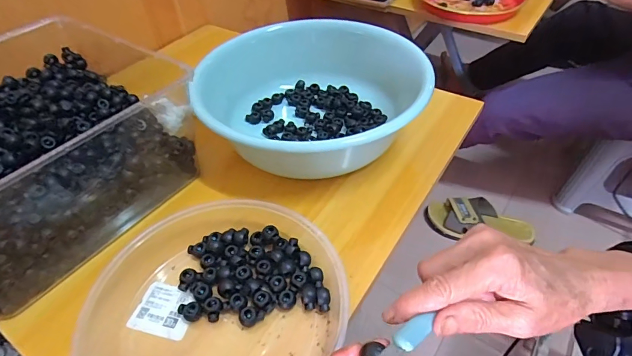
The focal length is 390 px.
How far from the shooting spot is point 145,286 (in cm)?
39.8

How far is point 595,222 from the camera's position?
1.05 m

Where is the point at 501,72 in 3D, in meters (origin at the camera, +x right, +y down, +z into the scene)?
(0.708, -0.402, 1.475)

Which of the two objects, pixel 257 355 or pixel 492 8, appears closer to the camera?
pixel 257 355

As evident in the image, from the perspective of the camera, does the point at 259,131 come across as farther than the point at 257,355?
Yes

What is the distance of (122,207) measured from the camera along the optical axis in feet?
1.39

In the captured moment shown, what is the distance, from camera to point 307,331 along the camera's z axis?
1.169ft

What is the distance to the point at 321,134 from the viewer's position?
539mm

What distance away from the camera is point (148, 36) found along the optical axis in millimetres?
748

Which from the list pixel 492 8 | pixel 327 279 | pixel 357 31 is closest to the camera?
pixel 327 279

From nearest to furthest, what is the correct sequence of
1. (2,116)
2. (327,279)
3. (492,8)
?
(327,279), (2,116), (492,8)

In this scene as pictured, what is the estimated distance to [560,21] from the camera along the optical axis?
1219mm

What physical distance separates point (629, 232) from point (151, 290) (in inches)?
46.81

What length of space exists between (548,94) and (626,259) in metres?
0.69

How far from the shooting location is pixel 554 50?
4.397ft

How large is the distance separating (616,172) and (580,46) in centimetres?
57.8

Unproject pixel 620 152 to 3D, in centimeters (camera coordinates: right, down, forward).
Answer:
(73.8, -6.2, 94.0)

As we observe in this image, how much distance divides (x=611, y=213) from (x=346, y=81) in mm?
894

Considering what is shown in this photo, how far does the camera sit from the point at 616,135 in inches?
32.93

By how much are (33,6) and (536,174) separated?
4.475ft

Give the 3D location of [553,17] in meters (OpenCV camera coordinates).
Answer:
(0.741, -0.499, 1.208)

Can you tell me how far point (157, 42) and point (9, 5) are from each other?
240mm

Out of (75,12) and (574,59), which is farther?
(574,59)
